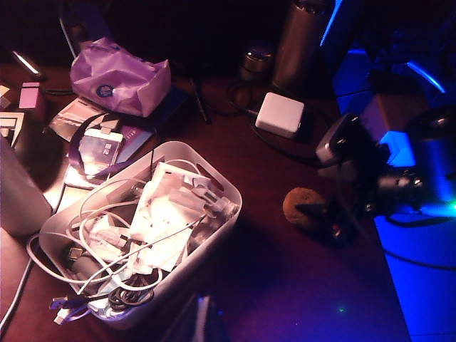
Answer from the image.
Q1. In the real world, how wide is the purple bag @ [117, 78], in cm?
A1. 9.7 cm

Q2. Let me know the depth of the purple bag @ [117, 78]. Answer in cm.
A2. 52.4 cm

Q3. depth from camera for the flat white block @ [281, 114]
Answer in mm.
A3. 606 mm

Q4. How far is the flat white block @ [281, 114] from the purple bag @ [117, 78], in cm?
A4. 29.1 cm

